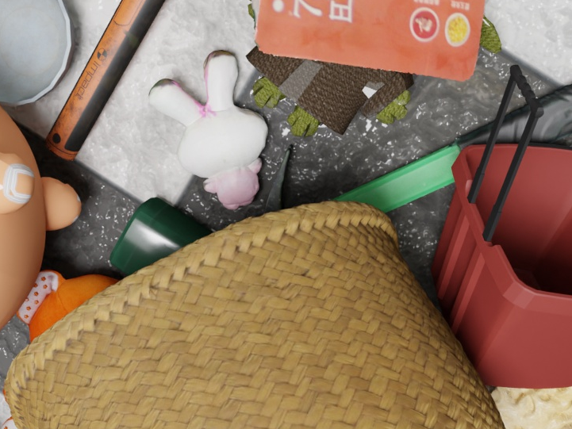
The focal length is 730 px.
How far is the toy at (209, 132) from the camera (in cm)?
58.0
